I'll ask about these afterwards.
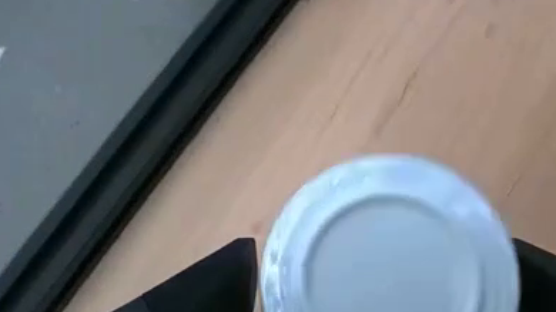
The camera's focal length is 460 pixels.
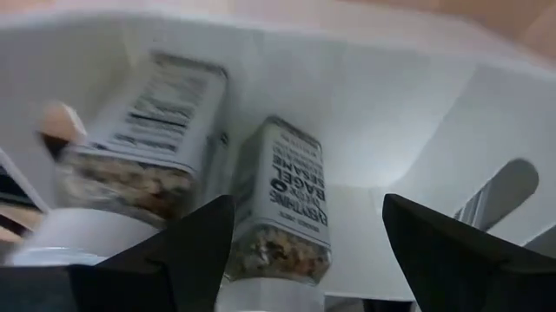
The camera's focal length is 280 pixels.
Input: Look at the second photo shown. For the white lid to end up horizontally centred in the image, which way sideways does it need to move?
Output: right
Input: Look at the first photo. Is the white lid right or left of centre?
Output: right
